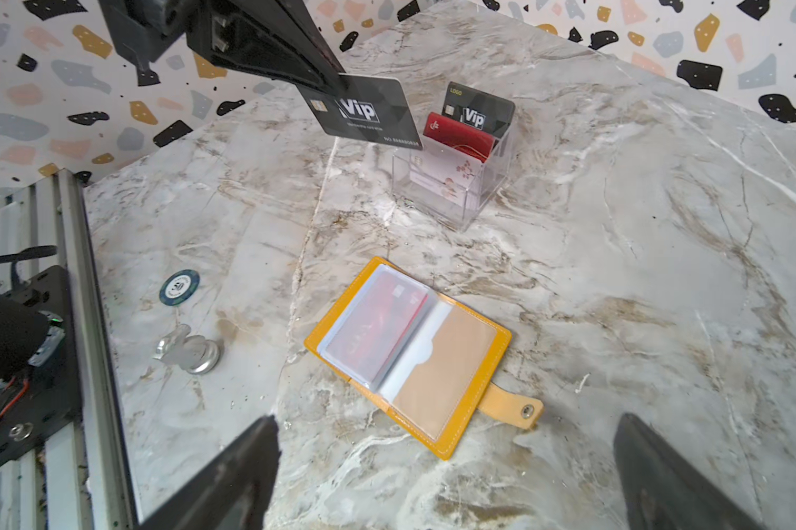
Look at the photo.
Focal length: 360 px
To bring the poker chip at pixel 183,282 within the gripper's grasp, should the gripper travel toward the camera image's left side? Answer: yes
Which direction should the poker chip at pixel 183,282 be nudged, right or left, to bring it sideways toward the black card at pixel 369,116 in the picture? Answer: right
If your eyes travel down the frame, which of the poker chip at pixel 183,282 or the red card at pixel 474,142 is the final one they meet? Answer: the poker chip
